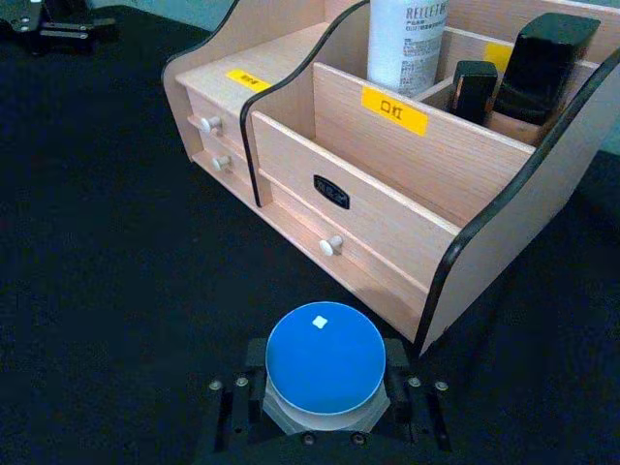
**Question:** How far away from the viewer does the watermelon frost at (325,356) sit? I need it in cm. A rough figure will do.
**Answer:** The camera is 15 cm from the watermelon frost at (325,356).

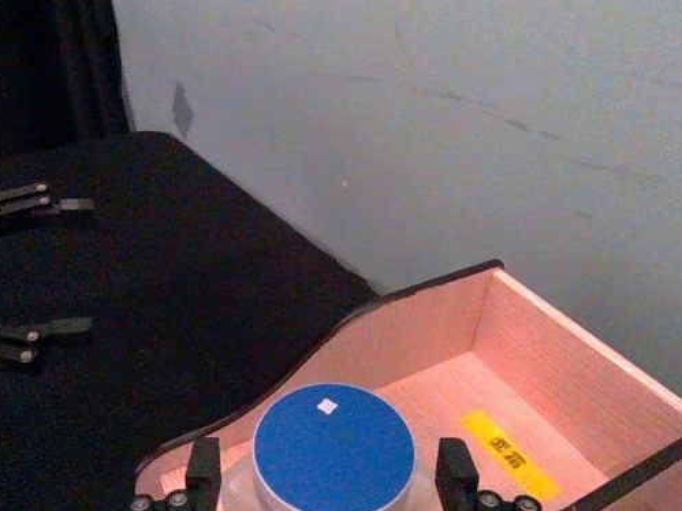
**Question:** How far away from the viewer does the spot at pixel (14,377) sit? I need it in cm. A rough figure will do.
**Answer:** The camera is 37 cm from the spot at pixel (14,377).

